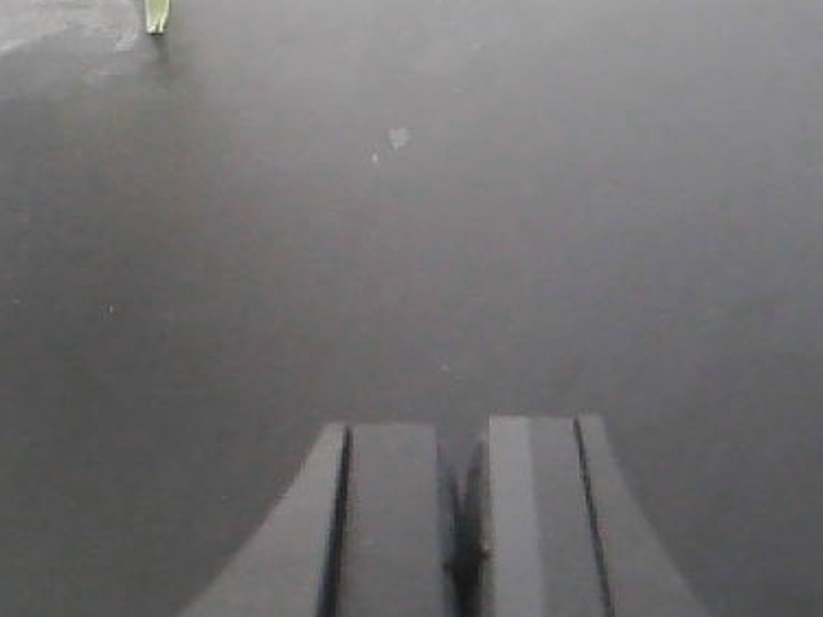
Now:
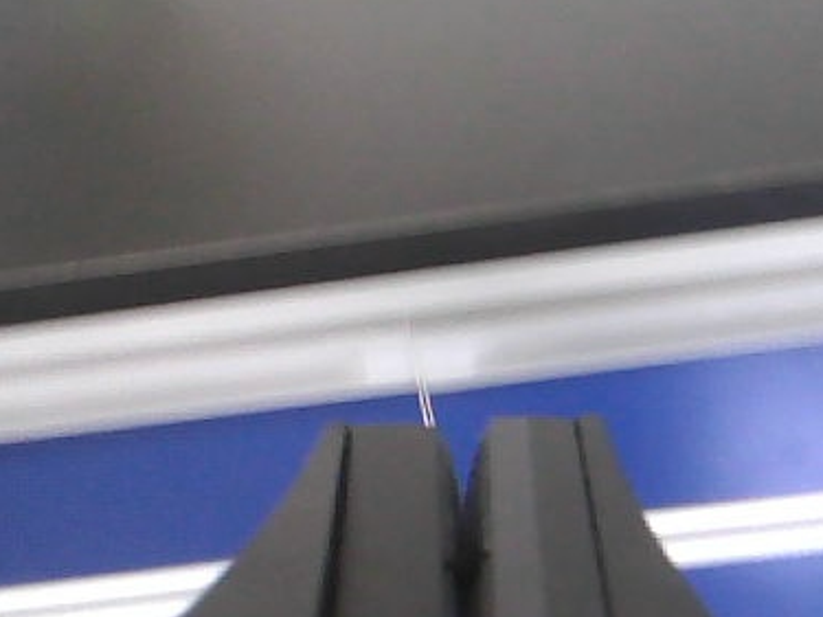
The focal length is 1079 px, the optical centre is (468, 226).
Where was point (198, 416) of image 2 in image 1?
out of view
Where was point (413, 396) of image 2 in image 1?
out of view
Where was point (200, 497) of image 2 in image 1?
out of view
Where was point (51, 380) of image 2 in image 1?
out of view
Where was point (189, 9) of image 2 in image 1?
[215, 201]
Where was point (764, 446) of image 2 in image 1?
out of view
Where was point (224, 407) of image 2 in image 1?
out of view
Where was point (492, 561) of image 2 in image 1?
on the gripper
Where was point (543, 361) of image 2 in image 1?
out of view
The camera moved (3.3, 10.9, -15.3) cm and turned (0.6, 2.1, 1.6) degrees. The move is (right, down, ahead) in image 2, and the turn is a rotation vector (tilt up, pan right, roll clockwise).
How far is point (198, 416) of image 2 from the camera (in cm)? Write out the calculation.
Match in image 1: out of view, so can't triangulate
Depth ~ 44.7 cm
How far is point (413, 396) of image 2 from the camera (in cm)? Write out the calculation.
Match in image 1: out of view, so can't triangulate
Depth ~ 44.4 cm
